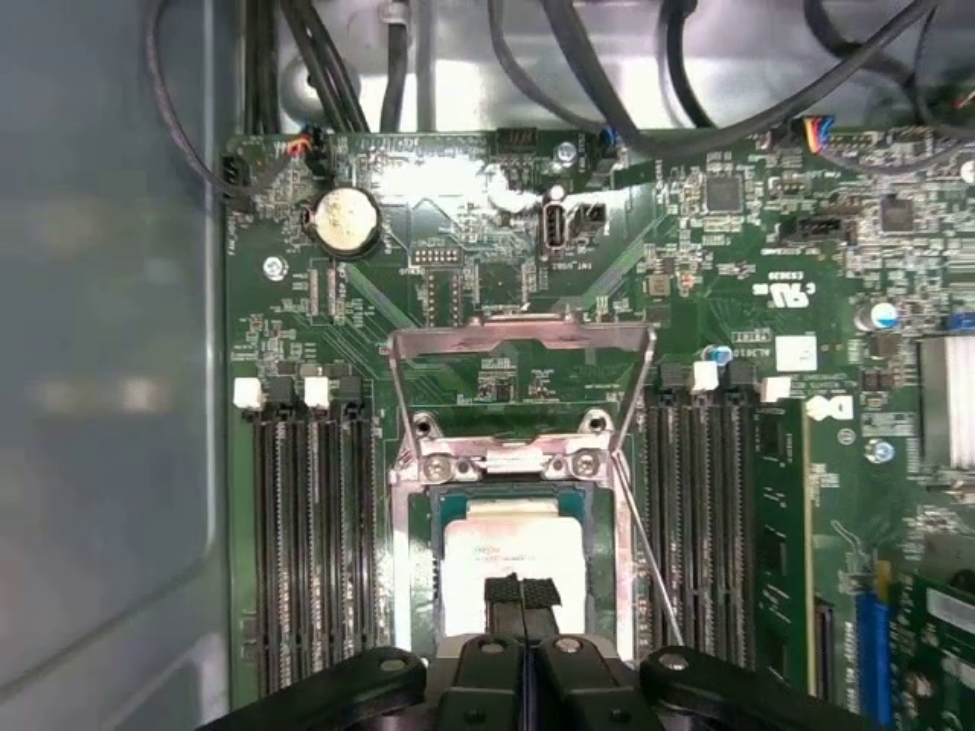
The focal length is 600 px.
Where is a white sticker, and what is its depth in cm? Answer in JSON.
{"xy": [797, 357], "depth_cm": 19.7}
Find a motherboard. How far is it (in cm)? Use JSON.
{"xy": [503, 334], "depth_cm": 19.3}
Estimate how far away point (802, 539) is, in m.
0.164
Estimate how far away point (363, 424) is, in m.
0.192
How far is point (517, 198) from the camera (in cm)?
19.7
